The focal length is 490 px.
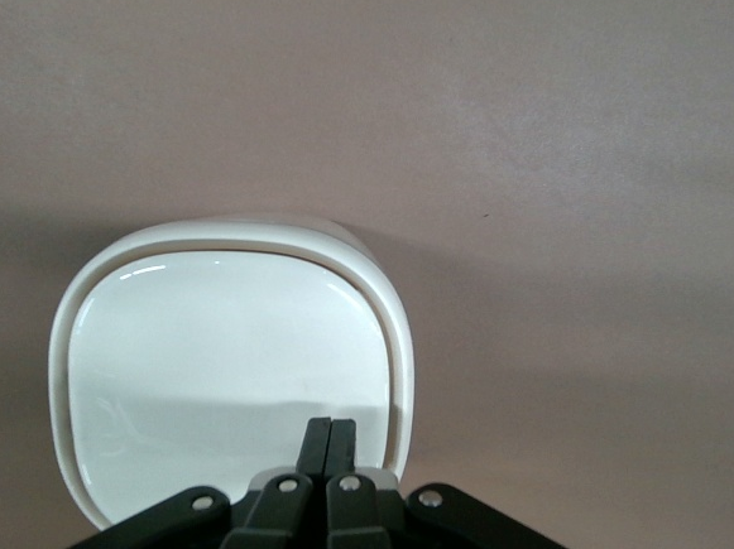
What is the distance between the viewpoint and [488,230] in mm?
290

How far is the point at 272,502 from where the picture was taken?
0.10m

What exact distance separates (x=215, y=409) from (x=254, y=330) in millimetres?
33

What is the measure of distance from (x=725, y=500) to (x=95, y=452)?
38.7 centimetres

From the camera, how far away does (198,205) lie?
11.16 inches

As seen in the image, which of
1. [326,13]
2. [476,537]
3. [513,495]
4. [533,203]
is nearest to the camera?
[476,537]

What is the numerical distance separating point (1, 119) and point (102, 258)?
183mm

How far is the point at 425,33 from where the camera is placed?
267mm

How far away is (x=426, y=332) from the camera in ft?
0.99

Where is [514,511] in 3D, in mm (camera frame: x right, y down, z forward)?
(100, 161, 329)

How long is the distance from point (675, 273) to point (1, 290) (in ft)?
1.35

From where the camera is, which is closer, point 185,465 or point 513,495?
point 185,465

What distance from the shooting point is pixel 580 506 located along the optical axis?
0.33 m

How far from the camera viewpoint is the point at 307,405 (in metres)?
0.17

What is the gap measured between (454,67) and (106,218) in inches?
8.62

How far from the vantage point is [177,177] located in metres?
0.28

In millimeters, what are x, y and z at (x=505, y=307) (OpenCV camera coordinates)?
(86, 20, 300)

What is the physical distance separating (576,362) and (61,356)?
0.914 feet

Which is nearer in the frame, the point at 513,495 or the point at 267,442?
the point at 267,442

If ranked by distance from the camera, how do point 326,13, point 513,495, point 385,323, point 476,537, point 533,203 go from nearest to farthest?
point 476,537, point 385,323, point 326,13, point 533,203, point 513,495

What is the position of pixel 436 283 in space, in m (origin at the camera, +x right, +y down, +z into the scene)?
(0.042, 0.005, 0.296)

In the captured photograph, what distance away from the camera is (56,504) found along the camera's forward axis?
319 millimetres

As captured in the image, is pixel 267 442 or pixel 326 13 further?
pixel 326 13
